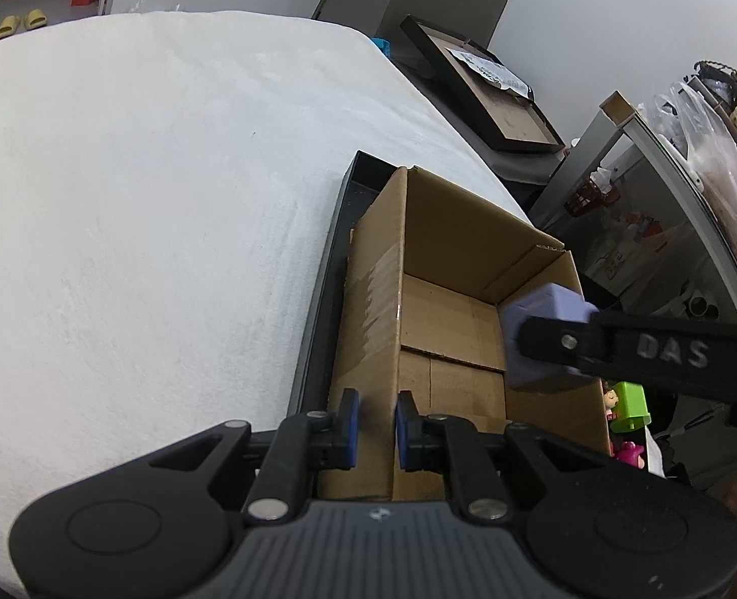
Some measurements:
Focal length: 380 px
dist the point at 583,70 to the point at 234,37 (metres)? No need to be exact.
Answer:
0.78 metres
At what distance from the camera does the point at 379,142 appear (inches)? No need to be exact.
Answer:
15 inches
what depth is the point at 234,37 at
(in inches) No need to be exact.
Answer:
15 inches
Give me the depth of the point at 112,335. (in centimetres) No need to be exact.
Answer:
18 centimetres
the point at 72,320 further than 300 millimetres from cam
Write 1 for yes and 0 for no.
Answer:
0
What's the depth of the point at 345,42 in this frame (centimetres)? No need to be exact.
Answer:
50 centimetres
